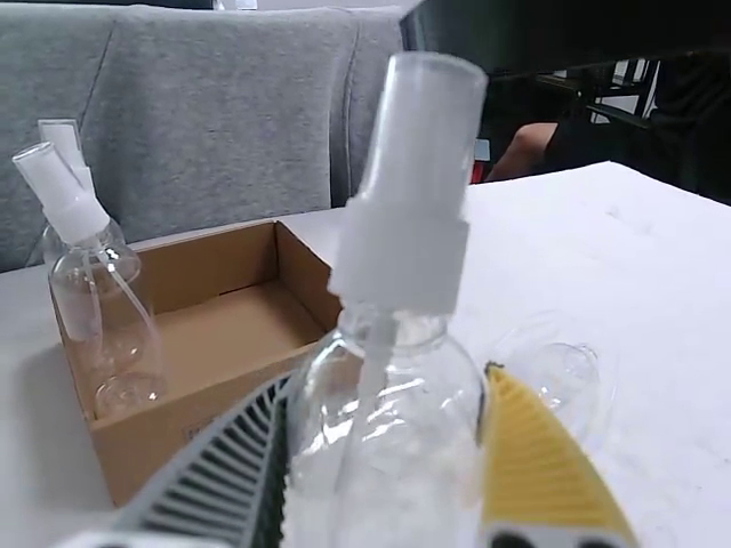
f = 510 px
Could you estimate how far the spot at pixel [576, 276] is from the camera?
It's roughly 448 mm from the lens.
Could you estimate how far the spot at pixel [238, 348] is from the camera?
It's roughly 353 mm from the lens.
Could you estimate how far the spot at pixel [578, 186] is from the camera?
It's roughly 643 mm from the lens.
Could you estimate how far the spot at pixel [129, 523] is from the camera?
It's roughly 75 mm from the lens.
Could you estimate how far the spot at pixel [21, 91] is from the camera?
It's roughly 363 mm from the lens.
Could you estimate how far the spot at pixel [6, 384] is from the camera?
It's roughly 324 mm from the lens.
